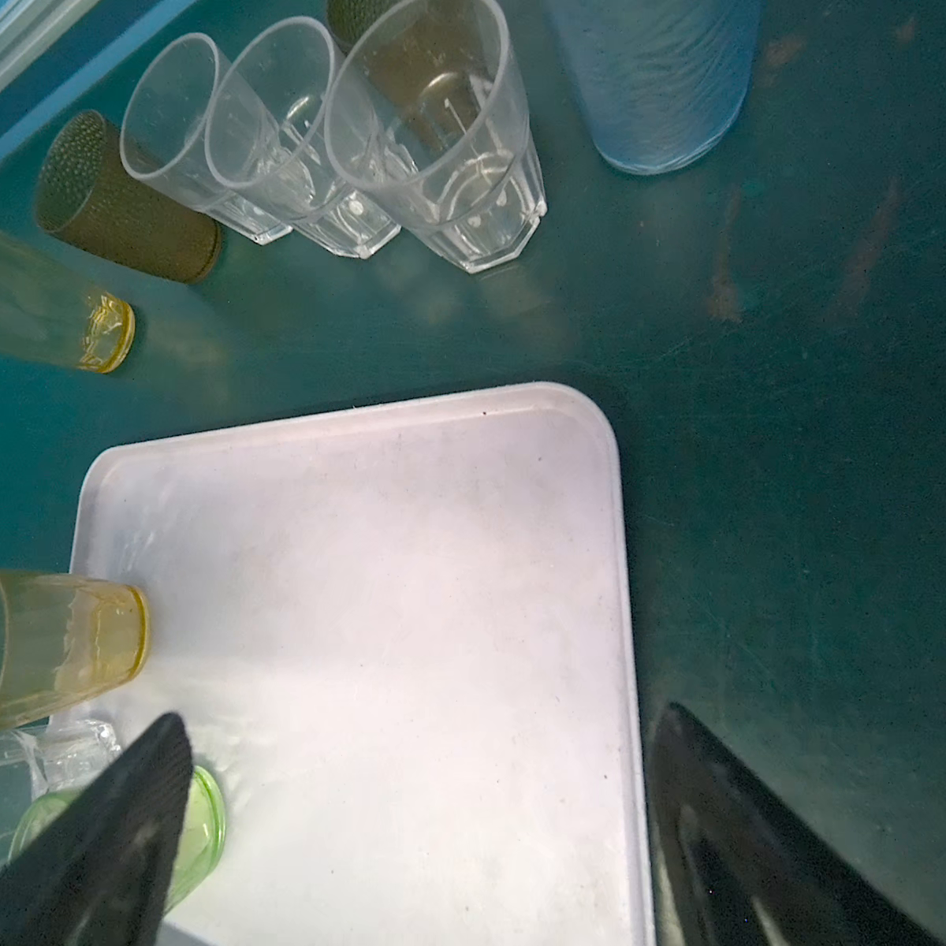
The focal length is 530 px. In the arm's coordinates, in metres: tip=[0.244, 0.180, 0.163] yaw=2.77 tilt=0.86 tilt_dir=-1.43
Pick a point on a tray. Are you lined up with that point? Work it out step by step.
Tray: at (374, 563)
Where the gripper would land if lowered straight down: (582, 648)
Gap right in the picture ≈ -0.102 m
Gap up in the picture ≈ 0.035 m
Picture right, in the arm's axes = (cos(yaw), sin(yaw)) = (cos(2.77), sin(2.77)) = (-0.932, 0.363)
Picture up, in the arm's axes = (-sin(yaw), cos(yaw)) = (-0.363, -0.932)
Move = gap right × picture right + gap up × picture up = -0.102 × (-0.932, 0.363) + 0.035 × (-0.363, -0.932) = (0.082, -0.070) m
Target = tip + move = (0.244, 0.180) + (0.082, -0.070) = (0.326, 0.110) m
Length of the move = √(0.082² + (-0.070)²) = 0.108 m
Lined up (within 0.02 m)? 0.108 ≥ 0.02, so no
